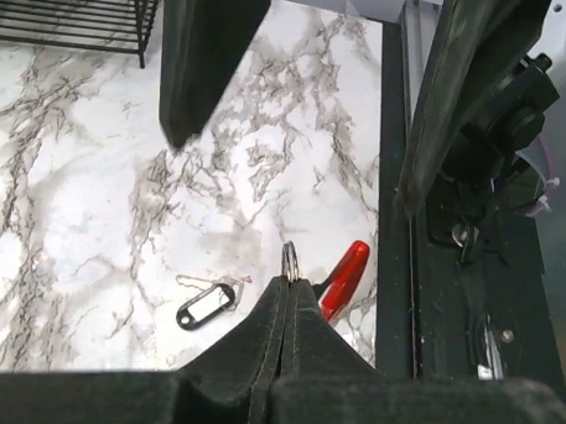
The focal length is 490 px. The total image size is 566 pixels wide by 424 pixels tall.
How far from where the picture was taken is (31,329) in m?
0.347

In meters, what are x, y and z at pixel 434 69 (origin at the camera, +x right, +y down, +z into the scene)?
(0.031, -0.029, 0.098)

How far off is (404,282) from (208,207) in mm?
184

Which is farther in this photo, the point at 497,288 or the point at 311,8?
the point at 311,8

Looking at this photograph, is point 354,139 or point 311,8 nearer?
point 354,139

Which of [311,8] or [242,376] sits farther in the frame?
[311,8]

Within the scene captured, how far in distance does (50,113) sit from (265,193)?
216 mm

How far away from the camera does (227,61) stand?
0.134 metres

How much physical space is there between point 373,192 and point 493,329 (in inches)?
6.54

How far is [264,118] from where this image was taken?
507 mm

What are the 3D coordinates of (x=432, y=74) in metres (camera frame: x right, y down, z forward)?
(0.031, -0.028, 0.099)

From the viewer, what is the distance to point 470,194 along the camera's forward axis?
0.471 meters

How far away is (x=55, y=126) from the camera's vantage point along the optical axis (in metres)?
0.459

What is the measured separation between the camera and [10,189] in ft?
1.354

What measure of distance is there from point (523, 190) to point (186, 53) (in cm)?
47.5

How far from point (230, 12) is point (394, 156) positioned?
396 millimetres

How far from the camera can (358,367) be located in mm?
79

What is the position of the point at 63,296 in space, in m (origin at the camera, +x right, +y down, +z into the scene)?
(-0.162, 0.062, 0.365)

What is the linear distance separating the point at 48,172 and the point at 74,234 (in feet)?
0.231

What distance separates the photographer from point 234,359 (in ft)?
0.281

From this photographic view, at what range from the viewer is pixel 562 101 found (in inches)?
23.78

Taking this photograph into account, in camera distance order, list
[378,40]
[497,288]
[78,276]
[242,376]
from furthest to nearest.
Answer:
[378,40] → [497,288] → [78,276] → [242,376]

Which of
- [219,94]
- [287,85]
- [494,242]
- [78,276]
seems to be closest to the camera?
[219,94]
